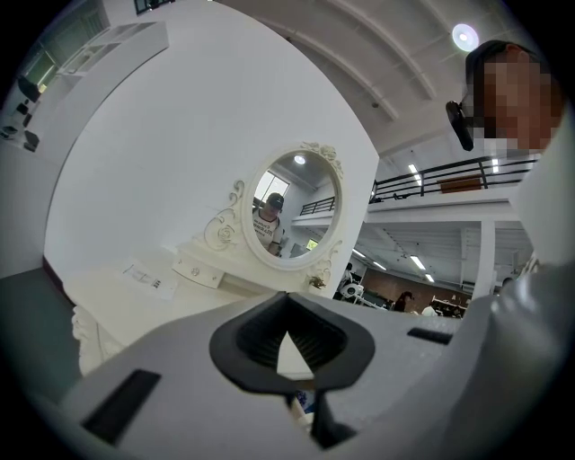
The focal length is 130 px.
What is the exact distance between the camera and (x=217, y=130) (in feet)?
1.553

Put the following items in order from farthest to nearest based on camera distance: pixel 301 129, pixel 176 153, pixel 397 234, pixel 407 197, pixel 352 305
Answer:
pixel 397 234
pixel 407 197
pixel 301 129
pixel 176 153
pixel 352 305

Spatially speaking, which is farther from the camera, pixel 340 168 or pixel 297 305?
pixel 340 168

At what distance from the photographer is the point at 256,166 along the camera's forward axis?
0.547 meters

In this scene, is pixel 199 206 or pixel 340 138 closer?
pixel 199 206

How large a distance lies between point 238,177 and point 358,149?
842 mm

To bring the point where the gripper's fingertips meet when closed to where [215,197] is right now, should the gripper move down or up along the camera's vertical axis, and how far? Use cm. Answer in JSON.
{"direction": "up", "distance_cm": 17.3}

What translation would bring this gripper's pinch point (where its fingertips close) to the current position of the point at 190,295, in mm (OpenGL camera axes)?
(-276, -137, -197)

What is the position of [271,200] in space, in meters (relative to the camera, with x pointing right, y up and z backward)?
(-0.070, 0.122, -0.616)

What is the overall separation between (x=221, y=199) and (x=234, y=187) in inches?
2.76

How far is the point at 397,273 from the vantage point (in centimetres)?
466.2

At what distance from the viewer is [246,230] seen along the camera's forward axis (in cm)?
54.4

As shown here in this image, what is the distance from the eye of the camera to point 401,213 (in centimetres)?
223.9

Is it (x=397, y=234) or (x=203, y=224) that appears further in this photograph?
(x=397, y=234)

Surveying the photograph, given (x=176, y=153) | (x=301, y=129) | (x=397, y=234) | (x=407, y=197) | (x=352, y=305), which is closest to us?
(x=352, y=305)

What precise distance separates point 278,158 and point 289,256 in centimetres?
46.6

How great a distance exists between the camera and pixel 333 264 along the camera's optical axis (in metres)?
0.711

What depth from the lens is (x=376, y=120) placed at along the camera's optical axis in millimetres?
3343

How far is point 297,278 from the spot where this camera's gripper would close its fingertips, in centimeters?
56.5

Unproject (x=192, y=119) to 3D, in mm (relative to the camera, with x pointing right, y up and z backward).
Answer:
(-423, 486, -434)

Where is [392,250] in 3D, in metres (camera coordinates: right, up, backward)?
(3.474, -0.768, -3.775)

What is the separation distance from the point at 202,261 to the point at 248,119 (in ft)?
2.064

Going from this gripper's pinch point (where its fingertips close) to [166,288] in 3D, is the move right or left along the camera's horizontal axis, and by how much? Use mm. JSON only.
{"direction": "left", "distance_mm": 318}

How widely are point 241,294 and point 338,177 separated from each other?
2.453 feet

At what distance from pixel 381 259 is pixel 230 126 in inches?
232.15

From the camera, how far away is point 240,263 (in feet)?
1.775

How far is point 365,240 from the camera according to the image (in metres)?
4.208
